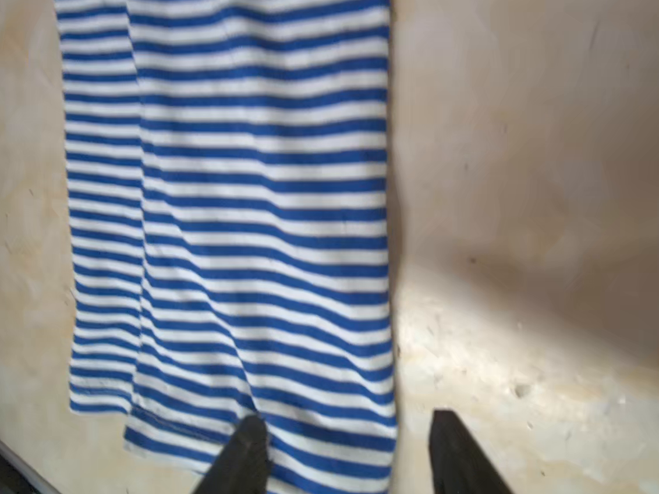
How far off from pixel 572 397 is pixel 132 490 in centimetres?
26.0

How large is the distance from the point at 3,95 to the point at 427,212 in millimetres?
274

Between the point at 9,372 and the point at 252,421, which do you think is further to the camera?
the point at 9,372

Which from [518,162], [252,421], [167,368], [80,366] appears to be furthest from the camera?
[80,366]

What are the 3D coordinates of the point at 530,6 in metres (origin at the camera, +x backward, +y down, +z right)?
(-0.106, -0.065, 0.058)

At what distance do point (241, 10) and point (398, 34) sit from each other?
0.189 ft

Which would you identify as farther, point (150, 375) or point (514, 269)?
point (150, 375)

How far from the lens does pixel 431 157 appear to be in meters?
0.13

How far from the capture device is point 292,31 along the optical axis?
136 mm

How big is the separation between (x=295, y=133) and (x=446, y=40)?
0.06 meters

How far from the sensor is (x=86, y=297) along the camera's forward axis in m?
0.23

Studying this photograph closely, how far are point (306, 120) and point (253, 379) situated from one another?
0.11 metres

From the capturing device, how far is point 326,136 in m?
0.14

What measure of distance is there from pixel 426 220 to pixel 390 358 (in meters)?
0.05

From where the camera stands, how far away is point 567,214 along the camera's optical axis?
0.370 ft

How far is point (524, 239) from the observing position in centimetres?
12.0

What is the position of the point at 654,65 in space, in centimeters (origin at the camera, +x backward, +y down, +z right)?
(-9.6, -4.4, 8.5)

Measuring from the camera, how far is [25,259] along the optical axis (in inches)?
10.69

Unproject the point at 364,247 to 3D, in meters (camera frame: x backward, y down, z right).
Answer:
(-0.141, 0.000, 0.013)

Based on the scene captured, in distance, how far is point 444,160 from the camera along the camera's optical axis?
0.416 feet

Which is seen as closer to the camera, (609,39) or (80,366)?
(609,39)

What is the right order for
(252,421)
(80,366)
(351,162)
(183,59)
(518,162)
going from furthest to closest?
(80,366)
(183,59)
(351,162)
(518,162)
(252,421)

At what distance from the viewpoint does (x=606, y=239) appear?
0.11 m
